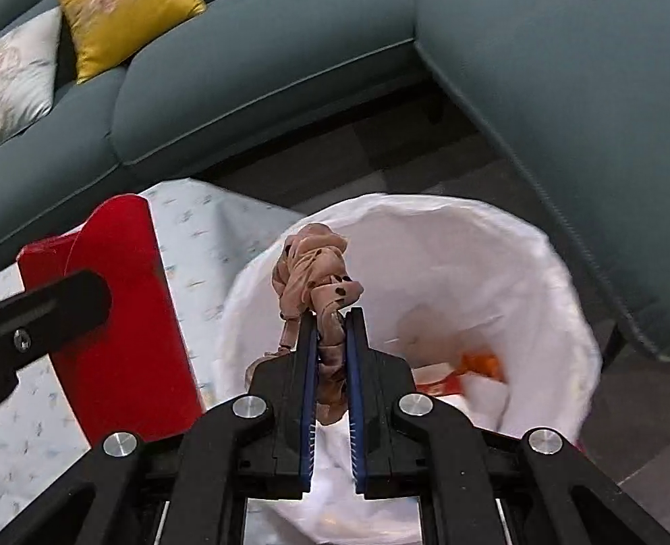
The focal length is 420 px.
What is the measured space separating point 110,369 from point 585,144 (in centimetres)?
49.5

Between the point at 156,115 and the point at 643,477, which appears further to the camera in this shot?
the point at 156,115

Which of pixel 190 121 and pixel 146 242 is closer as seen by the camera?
pixel 146 242

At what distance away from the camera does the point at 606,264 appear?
391mm

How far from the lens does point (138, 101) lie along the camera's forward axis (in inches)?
30.08

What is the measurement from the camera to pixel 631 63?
1.353 ft

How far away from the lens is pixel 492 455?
75 millimetres

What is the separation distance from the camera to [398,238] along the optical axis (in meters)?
0.344

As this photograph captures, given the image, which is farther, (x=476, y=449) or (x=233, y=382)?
(x=233, y=382)

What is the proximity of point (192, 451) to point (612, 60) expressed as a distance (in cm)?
62.9

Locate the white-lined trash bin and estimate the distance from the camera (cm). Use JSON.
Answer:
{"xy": [525, 267], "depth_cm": 28.1}

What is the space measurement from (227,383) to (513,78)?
0.516 metres

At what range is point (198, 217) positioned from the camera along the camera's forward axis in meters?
0.417

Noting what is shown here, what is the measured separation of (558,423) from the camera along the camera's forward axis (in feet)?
0.692

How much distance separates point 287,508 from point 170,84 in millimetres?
812

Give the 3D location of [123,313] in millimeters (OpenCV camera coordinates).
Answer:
(-77, 16, 138)

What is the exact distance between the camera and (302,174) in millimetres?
1056

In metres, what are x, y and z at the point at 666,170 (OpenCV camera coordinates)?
(0.371, -0.100, 0.348)
